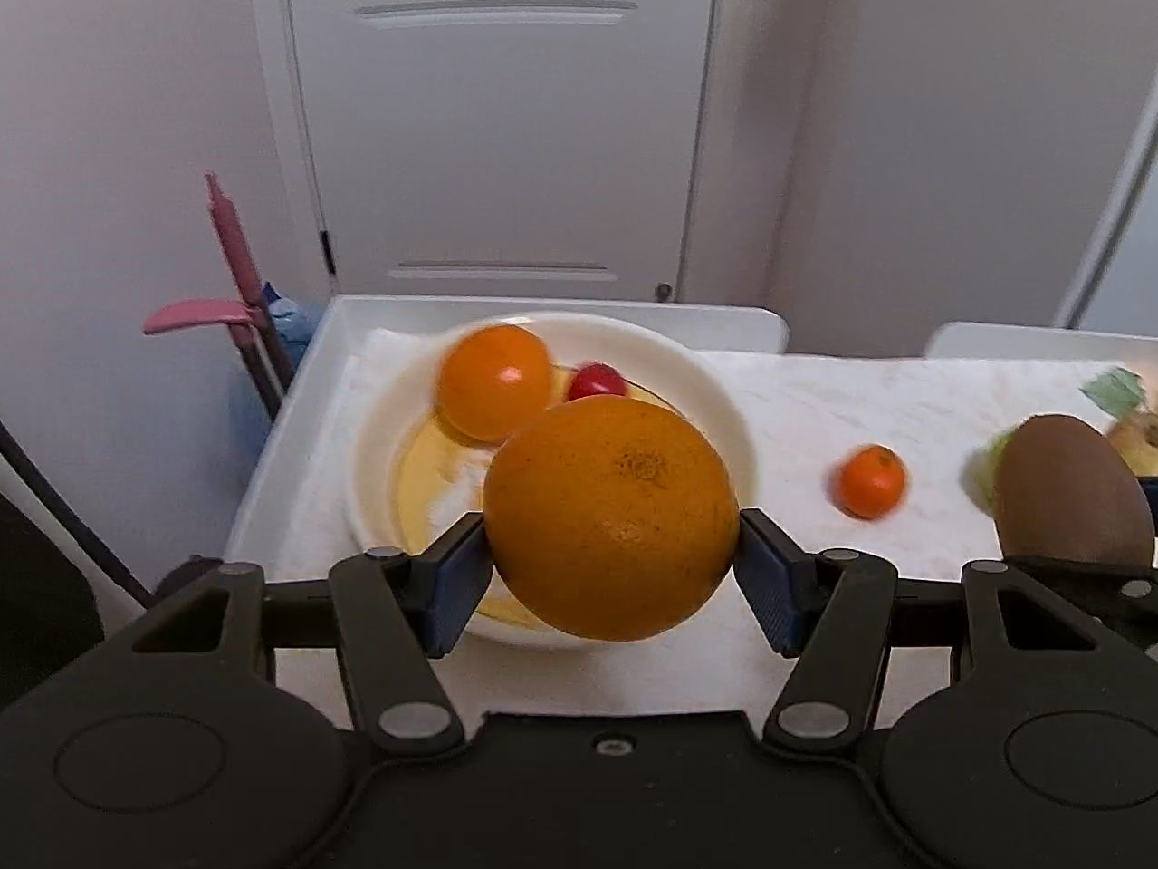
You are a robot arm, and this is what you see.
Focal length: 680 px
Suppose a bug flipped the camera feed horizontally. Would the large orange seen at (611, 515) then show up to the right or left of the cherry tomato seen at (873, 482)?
right

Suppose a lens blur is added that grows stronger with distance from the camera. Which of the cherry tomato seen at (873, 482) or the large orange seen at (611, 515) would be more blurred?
the cherry tomato

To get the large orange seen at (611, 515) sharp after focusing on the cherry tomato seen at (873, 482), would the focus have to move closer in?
yes

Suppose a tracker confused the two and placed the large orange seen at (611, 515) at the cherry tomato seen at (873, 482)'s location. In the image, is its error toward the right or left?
right

